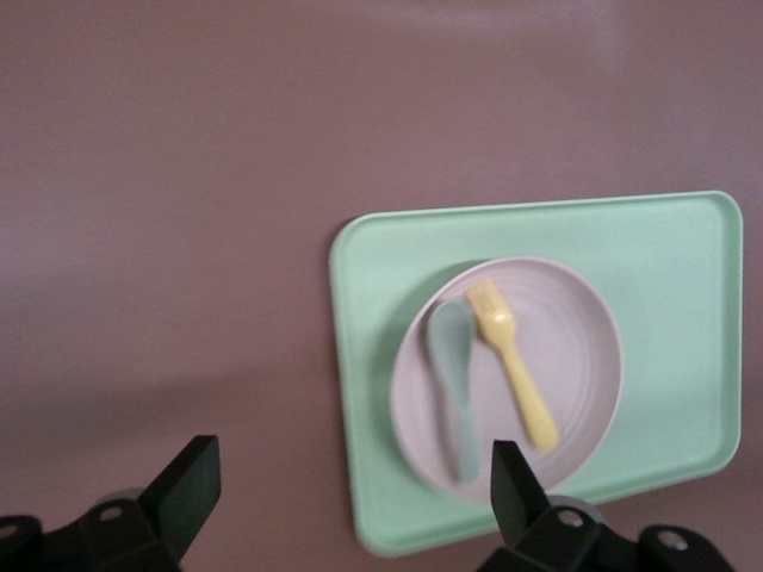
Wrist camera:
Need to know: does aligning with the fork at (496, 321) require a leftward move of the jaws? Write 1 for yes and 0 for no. 0
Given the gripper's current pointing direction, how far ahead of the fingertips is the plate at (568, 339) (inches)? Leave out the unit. 8.5
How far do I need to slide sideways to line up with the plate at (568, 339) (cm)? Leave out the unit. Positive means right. 16.0
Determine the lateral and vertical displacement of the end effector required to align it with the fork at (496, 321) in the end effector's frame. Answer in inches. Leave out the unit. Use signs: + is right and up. 3.7, 0.9
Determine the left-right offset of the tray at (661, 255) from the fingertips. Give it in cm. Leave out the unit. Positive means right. 25.4
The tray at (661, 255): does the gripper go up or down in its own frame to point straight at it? up
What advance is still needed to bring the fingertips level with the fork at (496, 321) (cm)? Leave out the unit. 18.6
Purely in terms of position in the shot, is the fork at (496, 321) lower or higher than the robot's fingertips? higher
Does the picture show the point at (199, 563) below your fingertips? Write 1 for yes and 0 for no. 1
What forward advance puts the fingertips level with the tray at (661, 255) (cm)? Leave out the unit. 24.9
